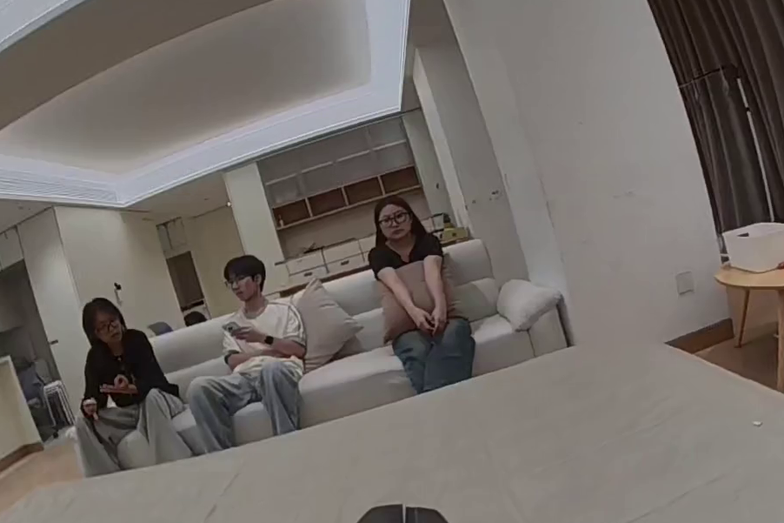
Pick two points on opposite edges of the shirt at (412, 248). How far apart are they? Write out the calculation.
Physical span ≈ 37.7 cm
Edges: (369, 261), (439, 241)
Span in pixels = √((439 - 369)² + (261 - 241)²) = 73 px
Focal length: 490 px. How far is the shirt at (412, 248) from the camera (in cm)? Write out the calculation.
Distance from the camera = focal length · physical span / span in pixels = 490 · 37.7 / 73 = 253.1 cm
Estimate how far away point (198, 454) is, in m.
2.229
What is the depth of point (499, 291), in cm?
268.9
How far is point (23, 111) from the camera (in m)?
2.337
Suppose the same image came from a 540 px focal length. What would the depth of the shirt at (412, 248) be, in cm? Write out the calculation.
Distance from the camera = focal length · physical span / span in pixels = 540 · 37.7 / 73 = 278.9 cm
